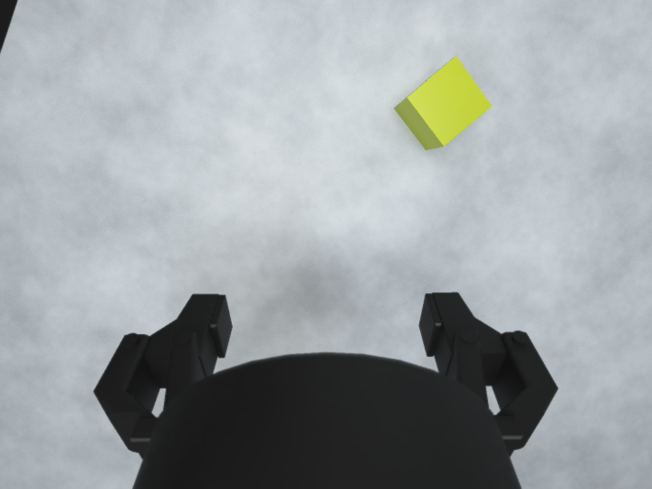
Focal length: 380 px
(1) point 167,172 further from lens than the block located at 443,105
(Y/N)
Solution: Y.
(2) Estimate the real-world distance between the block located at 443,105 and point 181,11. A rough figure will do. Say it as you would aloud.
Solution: Twenty-three centimetres.
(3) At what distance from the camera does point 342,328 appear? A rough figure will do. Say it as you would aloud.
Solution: Thirty-seven centimetres.
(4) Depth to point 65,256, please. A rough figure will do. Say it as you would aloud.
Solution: Thirty-five centimetres.
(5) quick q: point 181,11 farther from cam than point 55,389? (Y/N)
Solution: N.
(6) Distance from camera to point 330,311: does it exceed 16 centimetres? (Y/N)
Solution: Y.
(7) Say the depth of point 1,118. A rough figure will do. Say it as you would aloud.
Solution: Thirty-two centimetres.
